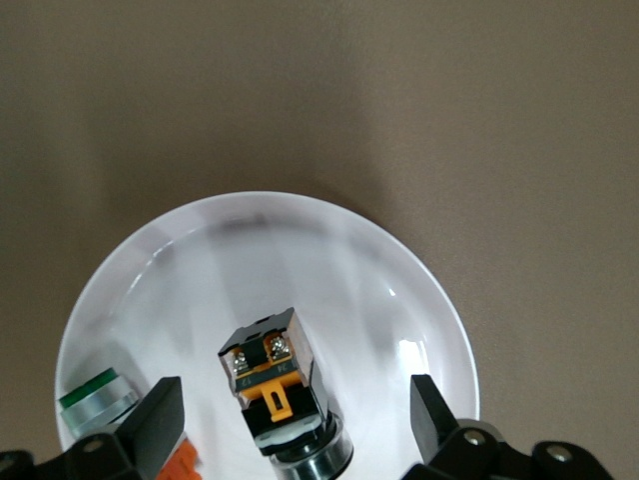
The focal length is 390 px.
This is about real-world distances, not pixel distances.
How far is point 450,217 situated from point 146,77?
15.5cm

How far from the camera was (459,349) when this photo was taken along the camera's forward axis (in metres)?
0.16

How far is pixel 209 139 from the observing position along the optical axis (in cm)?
17.9

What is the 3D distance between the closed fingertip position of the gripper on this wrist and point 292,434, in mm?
28

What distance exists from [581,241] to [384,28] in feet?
0.43

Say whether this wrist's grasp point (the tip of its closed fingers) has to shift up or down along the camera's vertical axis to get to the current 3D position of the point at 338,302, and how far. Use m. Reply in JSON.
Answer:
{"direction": "up", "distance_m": 0.033}

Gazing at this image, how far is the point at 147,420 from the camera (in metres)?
0.12

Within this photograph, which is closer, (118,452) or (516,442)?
(118,452)

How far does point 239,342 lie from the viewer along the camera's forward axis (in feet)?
0.47

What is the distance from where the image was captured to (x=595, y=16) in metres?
0.17

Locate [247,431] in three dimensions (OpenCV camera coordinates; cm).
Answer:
(-3.4, 8.7, 17.6)

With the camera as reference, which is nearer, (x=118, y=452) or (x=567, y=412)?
(x=118, y=452)

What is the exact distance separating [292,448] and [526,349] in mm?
115

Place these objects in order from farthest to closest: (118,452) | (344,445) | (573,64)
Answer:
(573,64)
(344,445)
(118,452)

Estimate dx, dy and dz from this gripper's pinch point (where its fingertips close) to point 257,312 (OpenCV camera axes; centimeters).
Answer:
(-1.8, -2.8, 0.9)

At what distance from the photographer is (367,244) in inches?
6.47

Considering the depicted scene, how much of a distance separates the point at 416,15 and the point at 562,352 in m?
0.17

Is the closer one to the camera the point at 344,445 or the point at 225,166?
the point at 344,445

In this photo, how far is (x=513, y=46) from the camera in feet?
0.56

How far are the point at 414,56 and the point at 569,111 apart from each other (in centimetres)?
7.3

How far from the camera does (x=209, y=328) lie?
0.569ft

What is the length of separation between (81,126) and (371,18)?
0.473 feet

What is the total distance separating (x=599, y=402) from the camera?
0.579ft

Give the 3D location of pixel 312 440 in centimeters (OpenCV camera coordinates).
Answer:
(-0.4, 7.2, 14.0)

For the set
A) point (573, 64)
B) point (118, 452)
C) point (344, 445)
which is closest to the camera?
point (118, 452)

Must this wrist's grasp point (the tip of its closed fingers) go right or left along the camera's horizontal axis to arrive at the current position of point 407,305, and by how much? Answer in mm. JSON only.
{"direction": "right", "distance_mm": 48}

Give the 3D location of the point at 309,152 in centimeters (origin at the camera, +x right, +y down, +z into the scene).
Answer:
(-0.6, -4.1, 17.7)
